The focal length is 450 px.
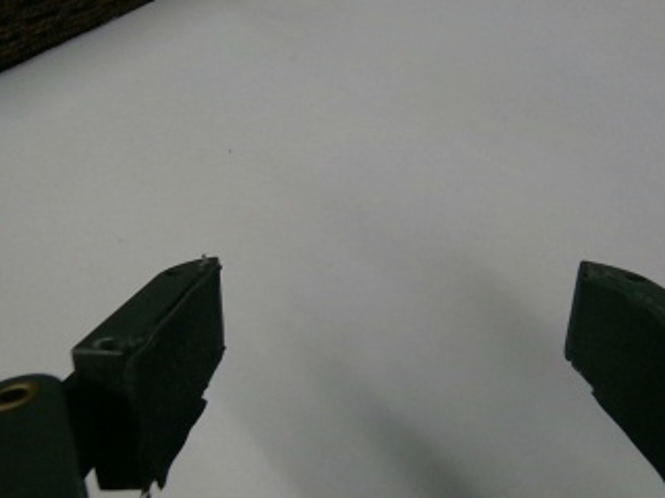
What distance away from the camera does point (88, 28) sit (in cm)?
33.3

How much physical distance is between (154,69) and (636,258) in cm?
29.7

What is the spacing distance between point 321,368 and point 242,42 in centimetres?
24.0

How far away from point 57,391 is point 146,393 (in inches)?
0.45

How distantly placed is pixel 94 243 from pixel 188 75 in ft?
0.436

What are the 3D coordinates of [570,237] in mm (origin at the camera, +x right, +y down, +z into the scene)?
(103, -5, 190)

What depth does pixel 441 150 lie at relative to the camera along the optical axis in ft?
0.751

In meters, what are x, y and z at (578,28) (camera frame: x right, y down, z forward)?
(0.158, -0.142, 0.281)

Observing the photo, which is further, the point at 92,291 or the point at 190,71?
the point at 190,71

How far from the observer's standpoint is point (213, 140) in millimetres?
252

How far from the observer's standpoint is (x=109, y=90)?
0.954ft

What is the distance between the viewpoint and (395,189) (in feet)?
0.712

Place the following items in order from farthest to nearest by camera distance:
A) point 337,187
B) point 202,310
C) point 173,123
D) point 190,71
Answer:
point 190,71 → point 173,123 → point 337,187 → point 202,310

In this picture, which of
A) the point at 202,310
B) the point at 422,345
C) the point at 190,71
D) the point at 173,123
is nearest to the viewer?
the point at 202,310

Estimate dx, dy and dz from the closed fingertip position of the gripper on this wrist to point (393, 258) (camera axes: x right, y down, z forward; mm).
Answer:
(13, -2, 82)

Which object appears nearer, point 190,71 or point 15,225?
point 15,225

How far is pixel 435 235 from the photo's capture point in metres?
0.199

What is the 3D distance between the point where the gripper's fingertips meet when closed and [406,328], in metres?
0.069

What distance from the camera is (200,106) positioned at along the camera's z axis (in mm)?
272

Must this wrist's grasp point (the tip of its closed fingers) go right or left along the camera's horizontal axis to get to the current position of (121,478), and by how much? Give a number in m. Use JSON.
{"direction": "left", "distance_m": 0.045}

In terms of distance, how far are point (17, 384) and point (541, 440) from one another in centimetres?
14.6

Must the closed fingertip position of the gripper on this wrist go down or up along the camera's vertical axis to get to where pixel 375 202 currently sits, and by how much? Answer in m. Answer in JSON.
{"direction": "up", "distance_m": 0.029}

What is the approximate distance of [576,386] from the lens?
15.4 centimetres

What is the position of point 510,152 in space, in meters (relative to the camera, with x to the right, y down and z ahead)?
(0.089, -0.049, 0.223)

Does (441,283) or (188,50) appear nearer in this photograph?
(441,283)

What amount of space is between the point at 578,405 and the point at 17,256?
0.248 meters

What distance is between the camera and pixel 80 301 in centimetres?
19.9
